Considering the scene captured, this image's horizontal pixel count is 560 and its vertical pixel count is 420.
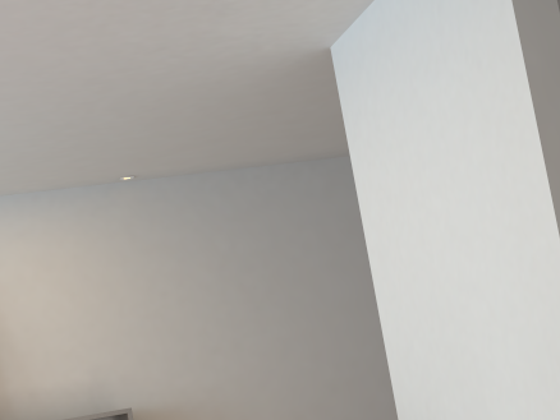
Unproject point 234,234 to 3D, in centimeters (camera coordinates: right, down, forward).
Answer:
(-41, 22, 1033)

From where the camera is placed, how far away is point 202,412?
391 inches

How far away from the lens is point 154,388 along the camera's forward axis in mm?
9872

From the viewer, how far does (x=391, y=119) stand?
20.7ft

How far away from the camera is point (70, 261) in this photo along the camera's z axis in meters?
9.90

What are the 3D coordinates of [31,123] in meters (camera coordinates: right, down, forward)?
(-1.66, -0.58, 7.67)

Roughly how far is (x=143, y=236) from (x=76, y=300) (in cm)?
82

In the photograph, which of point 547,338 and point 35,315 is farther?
point 35,315

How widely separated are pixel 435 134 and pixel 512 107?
82cm

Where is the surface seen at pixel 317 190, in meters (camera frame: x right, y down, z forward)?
(0.36, -0.18, 10.63)

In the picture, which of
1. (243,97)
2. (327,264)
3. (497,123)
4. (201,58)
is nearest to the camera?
(497,123)

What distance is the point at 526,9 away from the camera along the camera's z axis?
16.1 feet

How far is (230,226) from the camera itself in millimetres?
10333

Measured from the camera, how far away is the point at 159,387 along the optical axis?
989cm

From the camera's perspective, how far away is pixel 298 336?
10.3m

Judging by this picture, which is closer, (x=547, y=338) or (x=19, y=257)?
(x=547, y=338)

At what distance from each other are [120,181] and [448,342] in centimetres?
488

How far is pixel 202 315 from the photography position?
10.1 meters

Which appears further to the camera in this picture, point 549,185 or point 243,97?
point 243,97

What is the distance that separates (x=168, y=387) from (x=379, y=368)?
1.97 m

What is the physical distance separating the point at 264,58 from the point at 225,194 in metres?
3.42

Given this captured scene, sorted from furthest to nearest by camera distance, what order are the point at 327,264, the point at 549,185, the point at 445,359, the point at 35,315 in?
the point at 327,264 → the point at 35,315 → the point at 445,359 → the point at 549,185

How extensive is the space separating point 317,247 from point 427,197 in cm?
459
